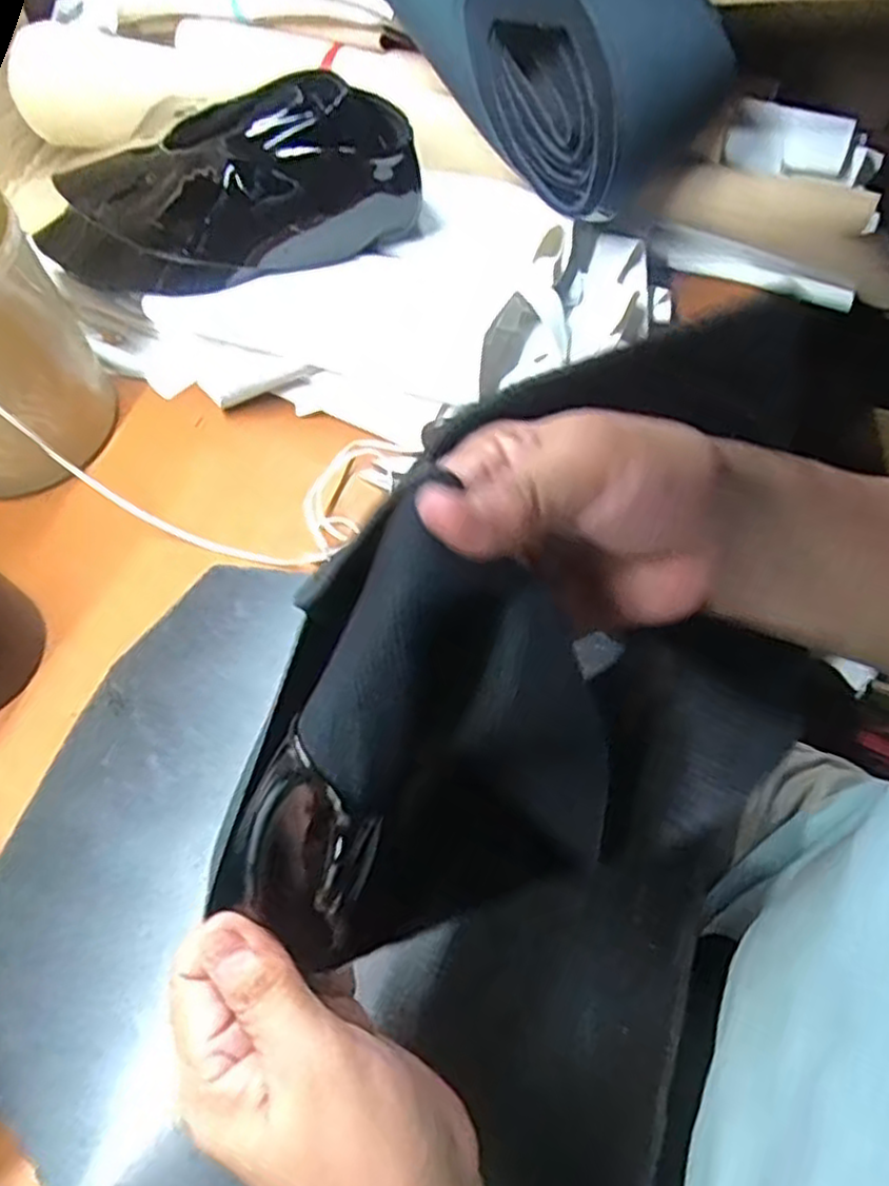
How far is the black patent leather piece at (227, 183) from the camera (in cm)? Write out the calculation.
Opposite edges: (60, 267), (413, 132)
Physical size ≈ 23.5 cm
Apparent size = sqrt((413 - 60)^2 + (267 - 132)^2) = 378 px
Focal length ≈ 760 px
Distance = focal length * physical size / apparent size = 760 * 23.5 / 378 = 47.2 cm
